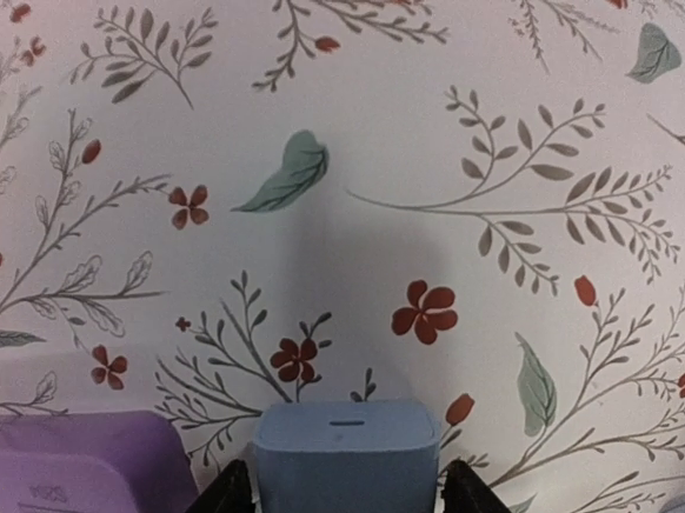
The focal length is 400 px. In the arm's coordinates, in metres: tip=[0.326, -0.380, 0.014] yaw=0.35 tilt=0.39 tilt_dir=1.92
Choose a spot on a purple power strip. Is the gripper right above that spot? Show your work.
Purple power strip: at (82, 488)
Going straight down, the gripper lands at: (348, 483)
Gap right in the image ≈ -0.065 m
Gap up in the image ≈ 0.000 m
Image right, in the arm's axes = (cos(yaw), sin(yaw)) = (cos(0.35), sin(0.35)) = (0.939, 0.343)
Image up, in the arm's axes = (-sin(yaw), cos(yaw)) = (-0.343, 0.939)
Move = gap right · image right + gap up · image up = -0.065 · (0.939, 0.343) + 0.000 · (-0.343, 0.939) = (-0.061, -0.022) m
Target = tip + move = (0.326, -0.380) + (-0.061, -0.022) = (0.265, -0.402) m
Distance to move = √((-0.061)² + (-0.022)²) = 0.065 m
Lined up (within 0.02 m)? 0.065 ≥ 0.02, so no
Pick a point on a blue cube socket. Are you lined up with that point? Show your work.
Blue cube socket: at (346, 470)
Going straight down, the gripper lands at: (348, 483)
Gap right in the image ≈ 0.000 m
Gap up in the image ≈ 0.012 m
Image right, in the arm's axes = (cos(yaw), sin(yaw)) = (cos(0.35), sin(0.35)) = (0.939, 0.343)
Image up, in the arm's axes = (-sin(yaw), cos(yaw)) = (-0.343, 0.939)
Move = gap right · image right + gap up · image up = 0.000 · (0.939, 0.343) + 0.012 · (-0.343, 0.939) = (-0.004, 0.011) m
Target = tip + move = (0.326, -0.380) + (-0.004, 0.011) = (0.322, -0.369) m
Distance to move = √((-0.004)² + 0.011²) = 0.012 m
Lined up (within 0.02 m)? 0.012 < 0.02, so yes
